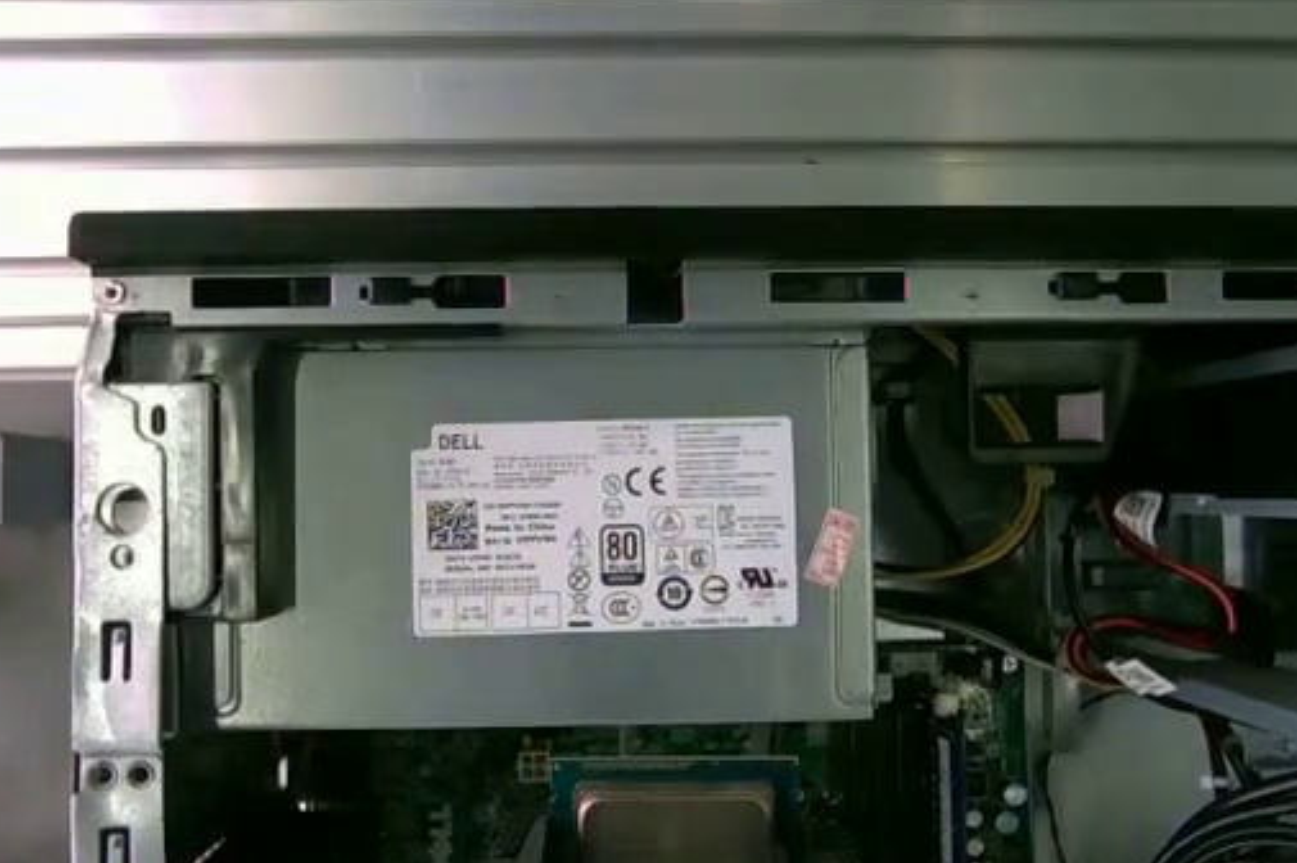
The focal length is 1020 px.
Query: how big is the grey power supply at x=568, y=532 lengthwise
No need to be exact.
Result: It's about 0.12 meters long.
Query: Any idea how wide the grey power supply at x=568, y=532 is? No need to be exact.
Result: Around 0.08 meters, I'd say.
